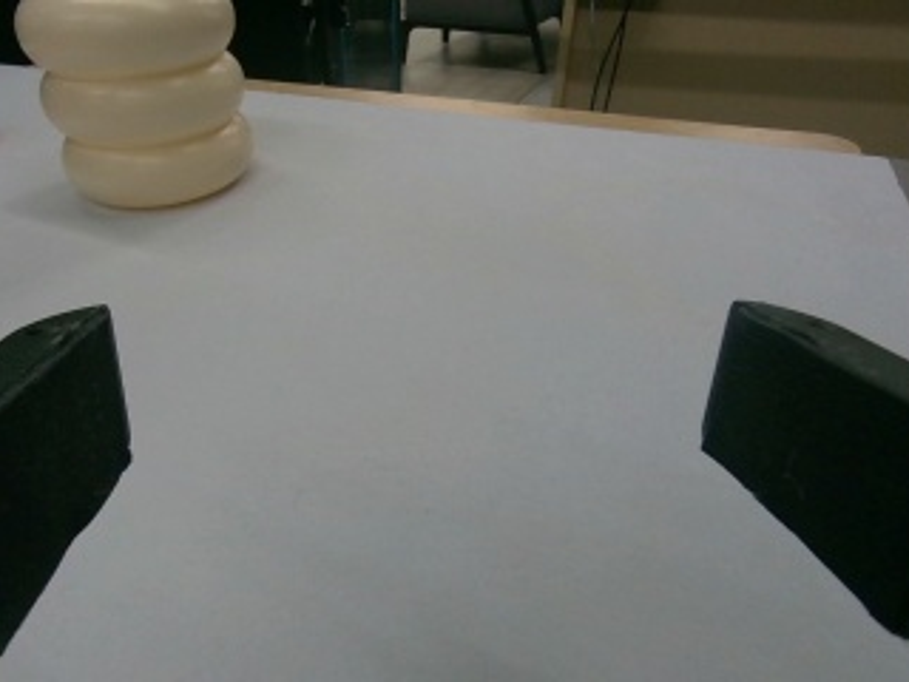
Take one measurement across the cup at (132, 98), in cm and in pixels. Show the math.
Physical span ≈ 9.9 cm
Endpoints: (42, 110), (242, 85)
Span in the image = √((242 - 42)² + (110 - 85)²) = 202 px
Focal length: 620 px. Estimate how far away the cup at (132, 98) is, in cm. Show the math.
Distance from the camera = focal length · physical span / span in the image = 620 · 9.9 / 202 = 30.4 cm
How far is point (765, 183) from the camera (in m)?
0.318
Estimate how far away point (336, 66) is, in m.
1.637
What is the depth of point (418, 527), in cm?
16.0
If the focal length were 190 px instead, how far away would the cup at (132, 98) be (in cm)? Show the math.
Distance from the camera = focal length · physical span / span in the image = 190 · 9.9 / 202 = 9.3 cm
